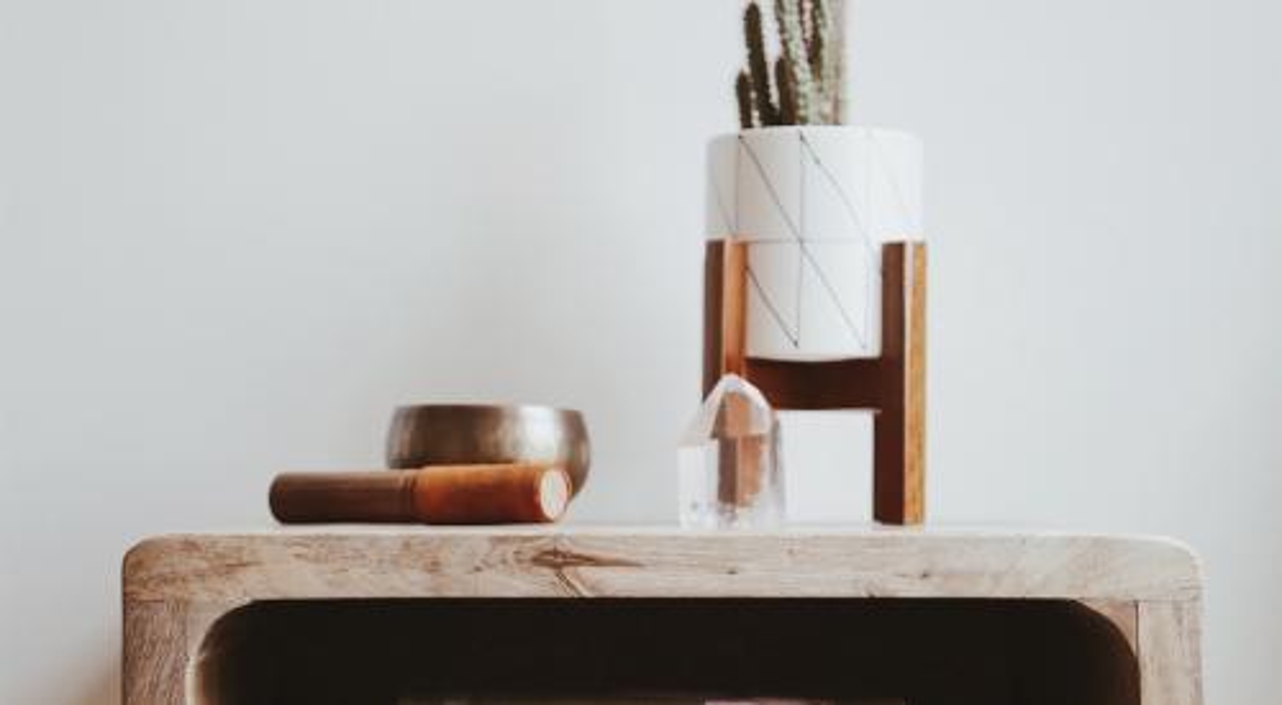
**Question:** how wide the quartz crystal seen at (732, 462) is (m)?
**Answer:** 0.053 metres

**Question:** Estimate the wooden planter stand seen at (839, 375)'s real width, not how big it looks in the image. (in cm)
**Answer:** 10.5 centimetres

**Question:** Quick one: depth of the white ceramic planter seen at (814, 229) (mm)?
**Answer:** 1175 millimetres

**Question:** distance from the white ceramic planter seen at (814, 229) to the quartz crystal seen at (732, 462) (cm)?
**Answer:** 13.1 centimetres

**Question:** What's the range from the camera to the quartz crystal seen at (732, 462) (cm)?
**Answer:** 115.2 centimetres

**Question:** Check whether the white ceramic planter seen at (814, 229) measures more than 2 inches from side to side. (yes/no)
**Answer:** Yes

